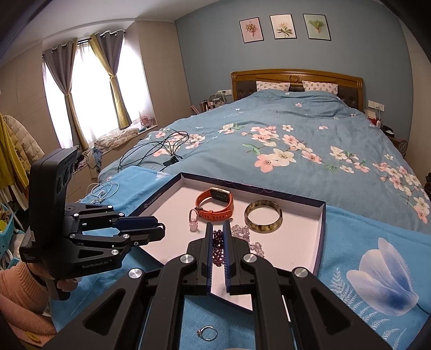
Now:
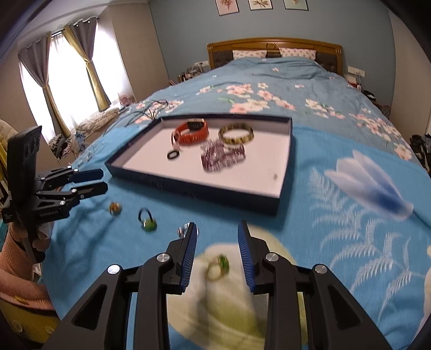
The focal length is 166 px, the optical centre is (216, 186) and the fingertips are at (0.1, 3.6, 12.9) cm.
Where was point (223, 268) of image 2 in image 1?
out of view
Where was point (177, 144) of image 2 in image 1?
[198, 222]
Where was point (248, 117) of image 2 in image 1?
[278, 194]
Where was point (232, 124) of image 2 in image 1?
[260, 201]
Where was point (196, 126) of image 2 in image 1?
[220, 197]
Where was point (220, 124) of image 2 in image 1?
[246, 196]
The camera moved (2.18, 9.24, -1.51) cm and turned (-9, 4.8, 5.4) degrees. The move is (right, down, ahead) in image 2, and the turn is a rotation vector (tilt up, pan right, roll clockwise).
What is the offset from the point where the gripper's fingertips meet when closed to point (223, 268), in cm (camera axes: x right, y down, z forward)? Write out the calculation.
Same point in image 1: out of view, so can't triangulate
Depth ≈ 13.4 cm
Right of the camera ≈ 0.6 cm
Down from the camera ≈ 7.3 cm
Offset = (right, down, depth) − fingertips = (0.6, 7.3, 13.4) − (0.1, 3.6, 12.9) = (0.5, 3.7, 0.5) cm
Is that point where the fingertips would close? no
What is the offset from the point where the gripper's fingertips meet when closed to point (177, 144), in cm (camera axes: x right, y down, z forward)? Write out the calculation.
Same point in image 1: (198, 222)
Lens distortion: small
Without the rotation = (198, 222) rotated by (9, -4.8, -5.4) degrees = (187, 198)
Parallax in y = 198 − 144 = 54 px
Pixels from centre = 198 − 186 = 12 px
Depth = (focal length × move down − pixels from centre × move ahead) ÷ parallax = (166 × 9.24 − 12 × (-1.51)) ÷ 54 = (1533.84 − (-18.12)) ÷ 54 = 1551.96 ÷ 54 = 28.7 cm
Right of the camera ≈ -7.1 cm
Down from the camera ≈ -7.5 cm
Offset = (right, down, depth) − fingertips = (-7.1, -7.5, 28.7) − (0.1, 3.6, 12.9) = (-7.2, -11.1, 15.8) cm
Is that point where the fingertips would close? no
